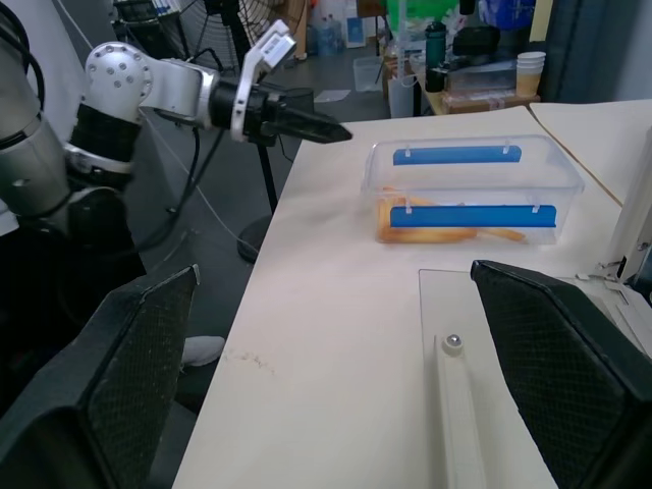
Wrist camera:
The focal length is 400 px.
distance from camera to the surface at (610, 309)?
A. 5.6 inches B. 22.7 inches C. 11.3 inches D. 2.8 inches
C

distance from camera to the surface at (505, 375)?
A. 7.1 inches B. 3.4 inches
B

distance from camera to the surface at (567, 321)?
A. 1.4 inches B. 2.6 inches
B

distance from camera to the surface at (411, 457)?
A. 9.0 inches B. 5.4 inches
A

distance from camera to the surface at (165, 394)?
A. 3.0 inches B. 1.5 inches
A

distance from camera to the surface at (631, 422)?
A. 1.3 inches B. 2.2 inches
B

